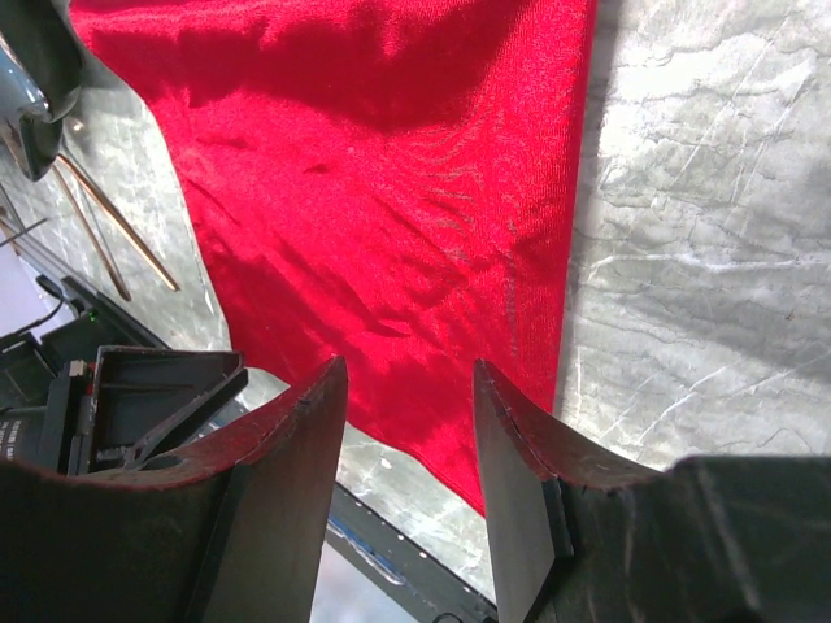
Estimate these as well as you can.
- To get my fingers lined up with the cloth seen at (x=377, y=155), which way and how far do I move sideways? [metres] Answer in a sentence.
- My estimate is 0.014m to the left.
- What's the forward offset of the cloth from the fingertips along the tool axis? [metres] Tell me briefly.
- Looks like 0.087m.
